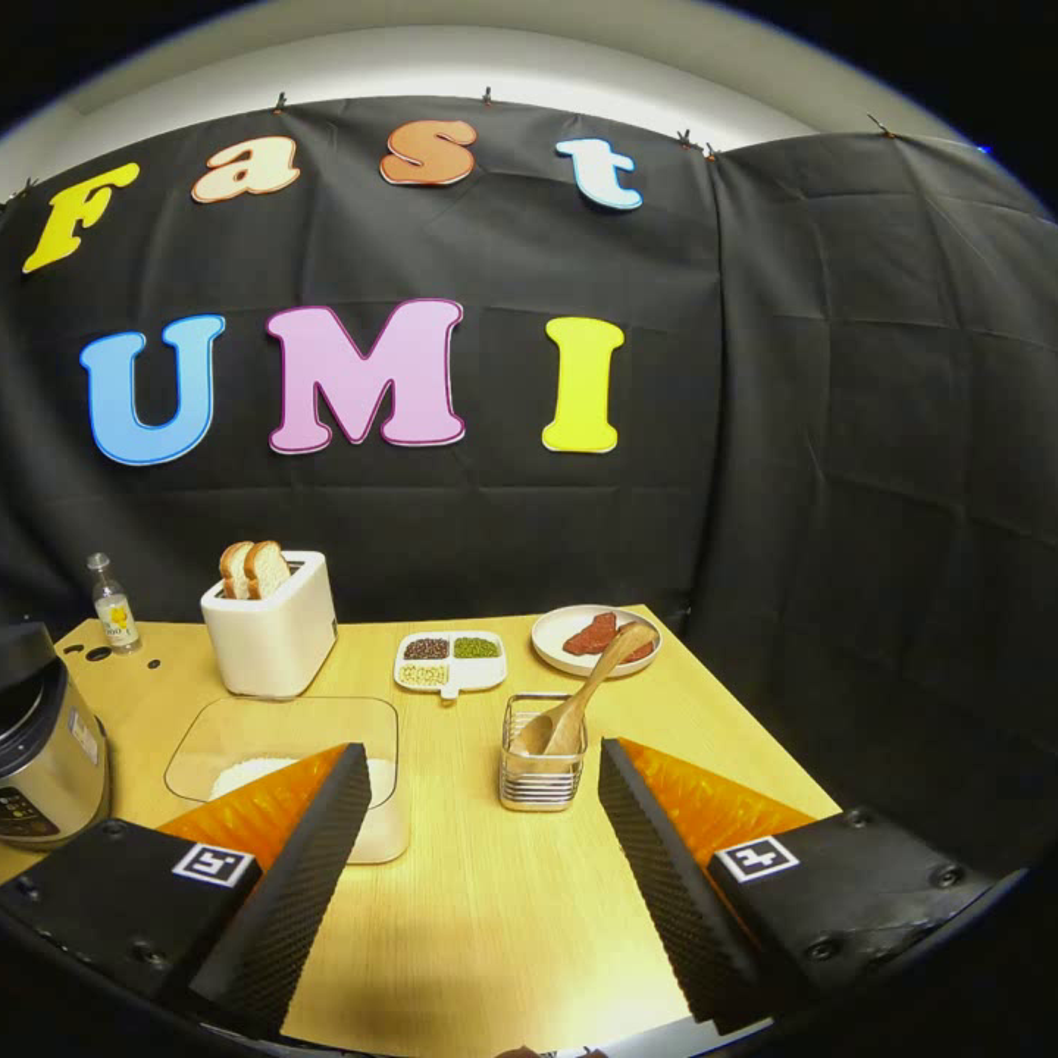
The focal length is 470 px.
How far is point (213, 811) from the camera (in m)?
0.084
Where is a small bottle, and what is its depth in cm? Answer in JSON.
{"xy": [109, 597], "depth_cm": 59.9}
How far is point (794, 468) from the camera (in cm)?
86.9
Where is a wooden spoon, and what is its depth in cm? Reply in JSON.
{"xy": [554, 732], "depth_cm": 37.8}
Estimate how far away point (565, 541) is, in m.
0.970
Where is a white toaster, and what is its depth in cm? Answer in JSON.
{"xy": [274, 634], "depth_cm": 53.2}
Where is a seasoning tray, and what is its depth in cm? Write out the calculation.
Pixel: (475, 673)
Edges: (394, 666), (506, 666)
Apparent size = 506 − 394 = 112 px
Actual size ≈ 15.8 cm
Distance = focal length × actual size ÷ apparent size = 470 × 15.8 ÷ 112 = 66.3 cm
